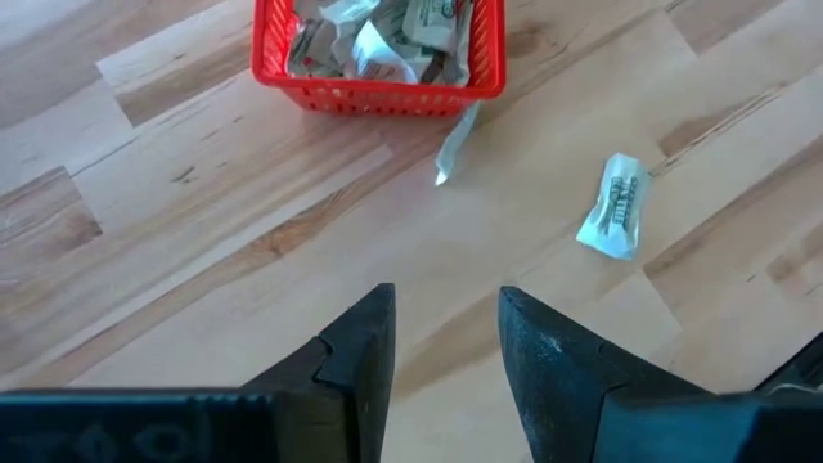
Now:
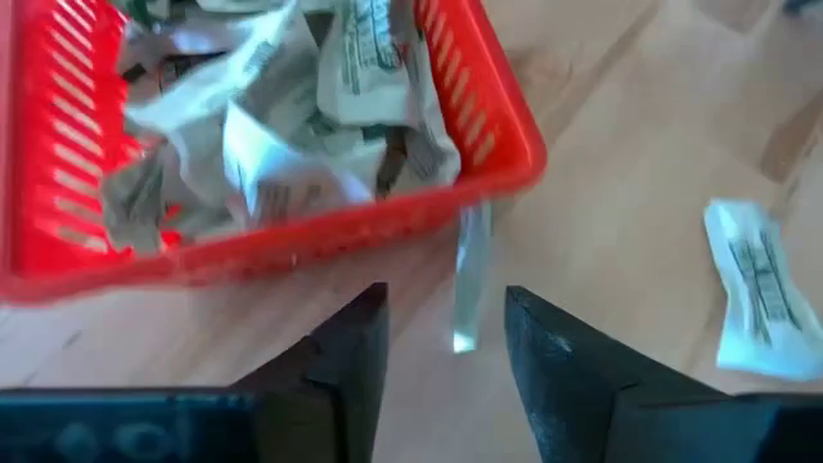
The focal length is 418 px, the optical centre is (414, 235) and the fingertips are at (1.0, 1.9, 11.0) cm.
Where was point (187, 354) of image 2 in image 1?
[291, 147]
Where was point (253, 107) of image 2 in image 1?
[373, 19]
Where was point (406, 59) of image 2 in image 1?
[458, 13]
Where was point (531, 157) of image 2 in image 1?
[497, 86]
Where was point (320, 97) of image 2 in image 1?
[405, 22]
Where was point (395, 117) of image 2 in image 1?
[441, 45]
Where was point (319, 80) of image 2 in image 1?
[407, 12]
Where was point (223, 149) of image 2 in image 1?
[356, 38]
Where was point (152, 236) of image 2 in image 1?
[302, 71]
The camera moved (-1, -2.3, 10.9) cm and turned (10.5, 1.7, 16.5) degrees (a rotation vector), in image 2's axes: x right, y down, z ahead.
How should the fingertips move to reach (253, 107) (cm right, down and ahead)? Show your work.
Match in image 1: (373, 19)
Lens distortion: small
Without the rotation = (373, 19) rotated by (-10.5, -1.7, -16.5) degrees = (318, 127)
Shift in x = 318 - 253 = 65 px
Pixels from centre = 318 - 414 = -96 px
Depth = (focal length * move right - pixels from centre * move ahead) / shift = (418 * (-1) - (-96) * 10.9) / 65 = (-418 - (-1046.4)) / 65 = 628.4 / 65 = 9.7 cm
Right of the camera = (x - centre x) * depth / focal length = (253 - 414) * 9.7 / 418 = -3.7 cm
Down from the camera = (y - centre y) * depth / focal length = (107 - 235) * 9.7 / 418 = -3.0 cm
From the fingertips = (right, down, depth) - fingertips = (-3.7, -3.0, 9.7) - (1.0, 1.9, 11.0) = (-4.7, -4.9, -1.3) cm
Is that point where the fingertips would close? no
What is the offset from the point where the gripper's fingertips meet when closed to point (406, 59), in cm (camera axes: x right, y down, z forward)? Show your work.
Match in image 1: (458, 13)
Lens distortion: small
Without the rotation = (458, 13) rotated by (-10.5, -1.7, -16.5) degrees = (393, 101)
Shift in y = 101 - 59 = 42 px
Pixels from centre = 101 - 235 = -134 px
Depth = (focal length * move down - pixels from centre * move ahead) / shift = (418 * (-2.3) - (-134) * 10.9) / 42 = (-961.4 - (-1460.6)) / 42 = 499.2 / 42 = 11.9 cm
Right of the camera = (x - centre x) * depth / focal length = (406 - 414) * 11.9 / 418 = -0.2 cm
Down from the camera = (y - centre y) * depth / focal length = (59 - 235) * 11.9 / 418 = -5.0 cm
From the fingertips = (right, down, depth) - fingertips = (-0.2, -5.0, 11.9) - (1.0, 1.9, 11.0) = (-1.2, -6.9, 0.9) cm
Is that point where the fingertips would close? no
